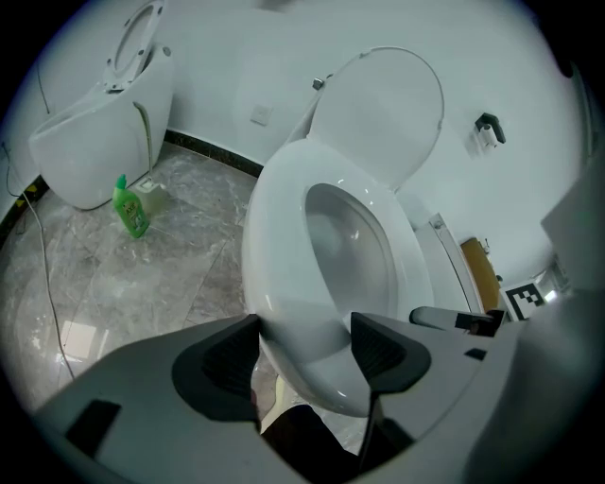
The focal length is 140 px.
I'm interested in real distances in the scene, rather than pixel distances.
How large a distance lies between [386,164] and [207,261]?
2.121 ft

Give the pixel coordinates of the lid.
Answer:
(383, 114)

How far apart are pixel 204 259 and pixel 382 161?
64.5 centimetres

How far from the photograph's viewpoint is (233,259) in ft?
1.620

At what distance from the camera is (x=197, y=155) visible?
0.681 meters

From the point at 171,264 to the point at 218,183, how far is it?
0.466 m

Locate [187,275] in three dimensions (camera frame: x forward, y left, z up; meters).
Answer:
(0.390, 0.381, -0.104)

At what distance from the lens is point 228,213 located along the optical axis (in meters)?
0.587

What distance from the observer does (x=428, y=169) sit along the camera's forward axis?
566 mm

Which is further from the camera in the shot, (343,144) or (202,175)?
(202,175)

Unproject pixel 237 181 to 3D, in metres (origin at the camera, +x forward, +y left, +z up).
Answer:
(0.719, 0.365, 0.352)

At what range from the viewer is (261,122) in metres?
0.560

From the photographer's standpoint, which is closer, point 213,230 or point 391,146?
point 391,146

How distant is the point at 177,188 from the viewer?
51.8 cm

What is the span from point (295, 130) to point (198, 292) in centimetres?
55.5

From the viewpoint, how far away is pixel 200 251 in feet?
1.475

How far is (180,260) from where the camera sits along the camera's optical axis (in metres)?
0.398

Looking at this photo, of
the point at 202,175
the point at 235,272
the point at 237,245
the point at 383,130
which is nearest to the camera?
the point at 383,130
